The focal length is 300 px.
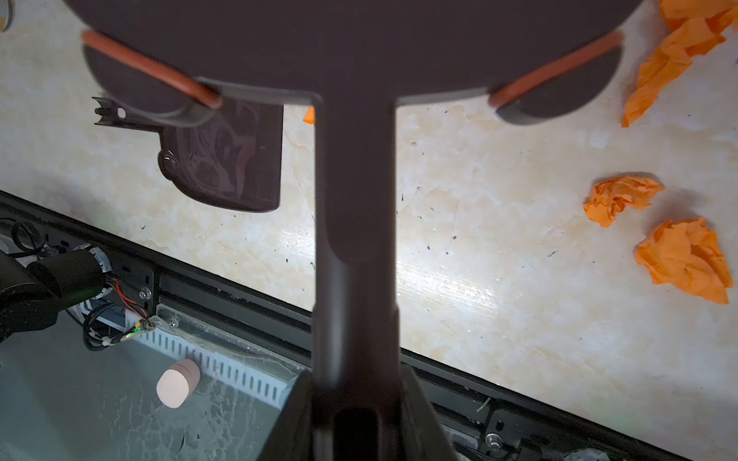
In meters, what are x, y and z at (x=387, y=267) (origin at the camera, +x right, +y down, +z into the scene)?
(0.004, 0.008, 0.069)

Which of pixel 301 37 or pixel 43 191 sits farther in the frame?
pixel 43 191

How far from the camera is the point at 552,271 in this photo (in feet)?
0.90

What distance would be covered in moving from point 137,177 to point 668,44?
1.682 ft

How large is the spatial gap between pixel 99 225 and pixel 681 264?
0.61m

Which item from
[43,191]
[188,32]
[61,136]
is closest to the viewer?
[188,32]

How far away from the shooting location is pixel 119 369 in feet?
1.43

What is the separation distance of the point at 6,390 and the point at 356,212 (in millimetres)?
830

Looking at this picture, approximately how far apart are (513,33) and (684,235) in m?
0.25

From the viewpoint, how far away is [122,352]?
428 mm

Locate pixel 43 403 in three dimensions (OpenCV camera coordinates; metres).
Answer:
(-0.549, 0.272, 0.503)

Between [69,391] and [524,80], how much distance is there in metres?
0.71

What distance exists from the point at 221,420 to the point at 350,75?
0.47 meters

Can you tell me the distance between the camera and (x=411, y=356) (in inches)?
12.82

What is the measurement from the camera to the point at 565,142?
0.818 ft

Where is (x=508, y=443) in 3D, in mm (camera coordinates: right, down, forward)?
(135, 192, 313)

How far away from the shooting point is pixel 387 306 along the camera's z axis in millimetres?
70

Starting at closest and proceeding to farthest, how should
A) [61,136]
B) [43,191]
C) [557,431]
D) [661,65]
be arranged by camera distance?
1. [661,65]
2. [557,431]
3. [61,136]
4. [43,191]

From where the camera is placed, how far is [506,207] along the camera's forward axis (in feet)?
0.89

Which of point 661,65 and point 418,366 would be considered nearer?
point 661,65

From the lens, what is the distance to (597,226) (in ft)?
0.85

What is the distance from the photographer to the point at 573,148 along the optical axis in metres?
0.25

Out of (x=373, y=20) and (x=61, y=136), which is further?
(x=61, y=136)
